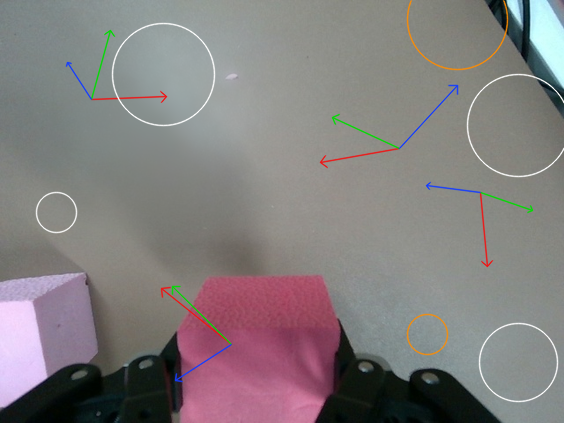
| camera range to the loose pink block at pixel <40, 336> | 20.0 centimeters |
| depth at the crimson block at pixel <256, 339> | 12.1 centimeters |
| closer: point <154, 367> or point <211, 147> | point <154, 367> |
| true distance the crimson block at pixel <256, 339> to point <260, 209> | 14.6 centimeters |
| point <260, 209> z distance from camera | 25.9 centimeters |
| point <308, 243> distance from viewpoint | 26.3 centimeters |
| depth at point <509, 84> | 26.2 centimeters |
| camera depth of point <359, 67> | 25.5 centimeters |
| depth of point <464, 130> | 26.3 centimeters |
